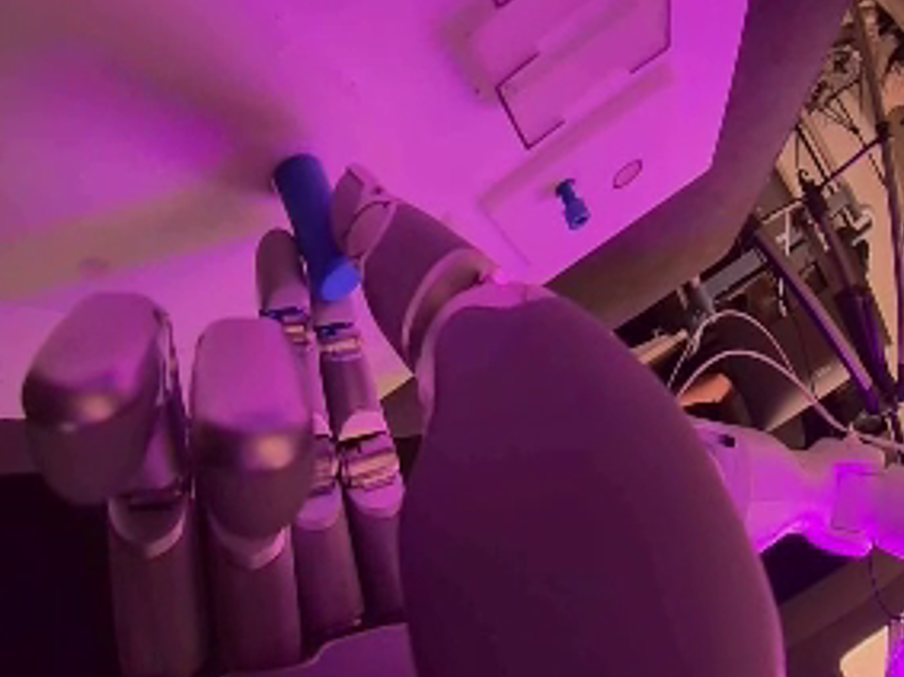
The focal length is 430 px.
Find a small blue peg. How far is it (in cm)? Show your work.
Position in the image: (314, 228)
Endpoints: (292, 159), (341, 301)
Span in the image = sqrt((341 - 292)^2 + (301 - 159)^2) = 150 px
Physical span ≈ 4.3 cm
Depth = focal length * physical span / span in the image = 430 * 4.3 / 150 = 12.3 cm
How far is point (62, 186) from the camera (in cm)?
9.6
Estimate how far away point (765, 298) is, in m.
1.305
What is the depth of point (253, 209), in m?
0.149
